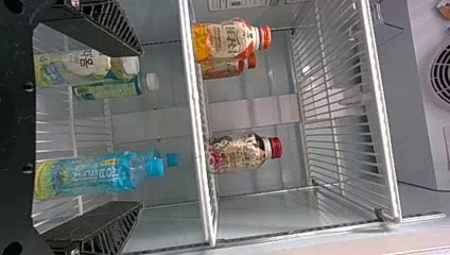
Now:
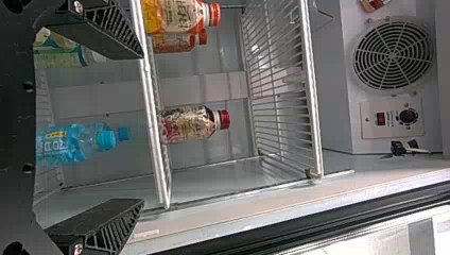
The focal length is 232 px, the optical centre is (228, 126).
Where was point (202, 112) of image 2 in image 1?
[251, 139]
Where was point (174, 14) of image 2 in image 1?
[223, 40]
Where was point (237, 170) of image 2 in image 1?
[288, 201]
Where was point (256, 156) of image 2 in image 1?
[309, 186]
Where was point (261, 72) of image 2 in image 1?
[315, 95]
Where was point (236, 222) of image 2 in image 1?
out of view
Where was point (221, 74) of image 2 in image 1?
[270, 98]
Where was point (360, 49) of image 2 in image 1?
[440, 63]
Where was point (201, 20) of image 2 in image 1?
[250, 44]
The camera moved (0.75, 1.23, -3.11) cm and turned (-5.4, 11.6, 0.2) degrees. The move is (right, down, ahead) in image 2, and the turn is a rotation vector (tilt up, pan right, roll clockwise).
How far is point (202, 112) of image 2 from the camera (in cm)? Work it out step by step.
Match in image 1: (251, 139)
Lens distortion: small
Without the rotation = (251, 139) rotated by (5.4, -11.6, -0.2) degrees = (204, 117)
Disparity in y = 117 − 112 = 5 px, too small to triangulate
Estimated depth ≈ 43.0 cm
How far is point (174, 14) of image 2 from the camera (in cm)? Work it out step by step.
Match in image 1: (223, 40)
Lens distortion: small
Without the rotation = (223, 40) rotated by (5.4, -11.6, -0.2) degrees = (174, 12)
Disparity in y = 12 − 14 = -2 px, too small to triangulate
Estimated depth ≈ 37.5 cm
